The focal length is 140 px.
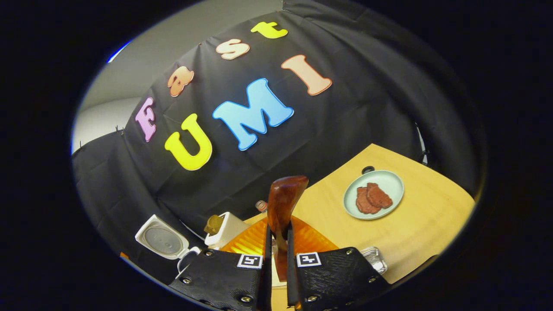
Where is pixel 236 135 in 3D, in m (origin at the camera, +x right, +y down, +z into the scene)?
(-0.238, -0.149, 0.764)

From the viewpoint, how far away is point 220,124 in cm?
74.4

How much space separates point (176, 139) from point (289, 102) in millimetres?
775

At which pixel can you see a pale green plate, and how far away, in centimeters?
(391,181), 32.3 centimeters

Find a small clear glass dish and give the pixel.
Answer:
(373,257)

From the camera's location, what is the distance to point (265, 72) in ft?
2.11

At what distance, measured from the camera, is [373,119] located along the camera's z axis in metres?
0.62

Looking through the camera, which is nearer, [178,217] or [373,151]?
[373,151]

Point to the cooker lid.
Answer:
(162, 239)

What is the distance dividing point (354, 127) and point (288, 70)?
524 mm

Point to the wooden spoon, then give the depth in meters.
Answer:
(283, 201), 0.088 meters

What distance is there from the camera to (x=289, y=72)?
63.3 cm

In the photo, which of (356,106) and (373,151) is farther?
(356,106)

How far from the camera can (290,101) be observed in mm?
689

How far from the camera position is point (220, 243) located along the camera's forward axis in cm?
41.5

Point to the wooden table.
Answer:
[414, 233]

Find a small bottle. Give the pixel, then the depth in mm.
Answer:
[260, 206], 381 mm

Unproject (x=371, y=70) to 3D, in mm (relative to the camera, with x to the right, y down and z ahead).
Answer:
(501, -535, 454)

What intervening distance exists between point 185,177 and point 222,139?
1.426ft

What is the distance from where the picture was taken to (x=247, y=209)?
2.939ft

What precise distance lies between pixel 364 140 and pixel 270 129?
1.845 feet

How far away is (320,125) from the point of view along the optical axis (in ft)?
2.33

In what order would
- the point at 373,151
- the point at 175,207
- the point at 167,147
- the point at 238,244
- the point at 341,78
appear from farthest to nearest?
the point at 175,207 > the point at 167,147 > the point at 341,78 > the point at 373,151 > the point at 238,244
